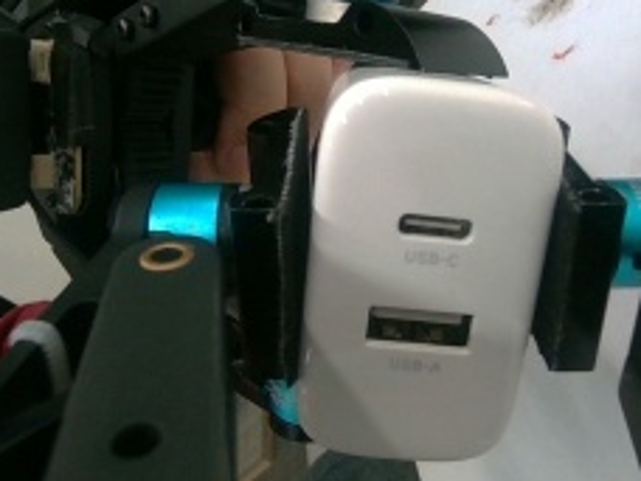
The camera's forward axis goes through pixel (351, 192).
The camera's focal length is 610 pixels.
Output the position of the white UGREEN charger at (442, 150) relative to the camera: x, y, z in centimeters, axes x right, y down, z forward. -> (1.3, -0.6, 8.6)
